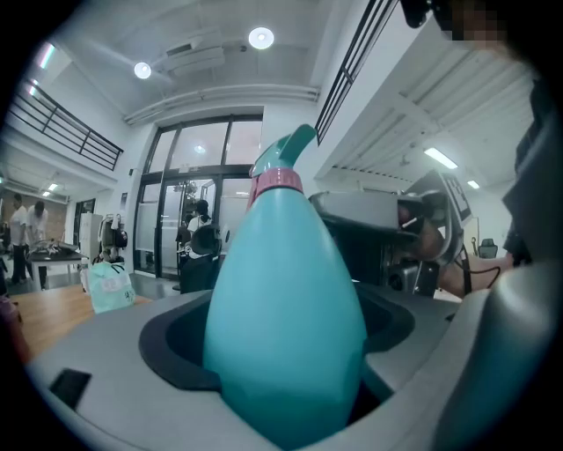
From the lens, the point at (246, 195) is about 2.86 m away.
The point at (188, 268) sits 0.93 m from the camera.
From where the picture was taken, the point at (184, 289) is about 0.90 m away.
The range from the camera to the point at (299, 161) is 2.67 m.
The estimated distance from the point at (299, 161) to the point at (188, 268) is 2.67 m.
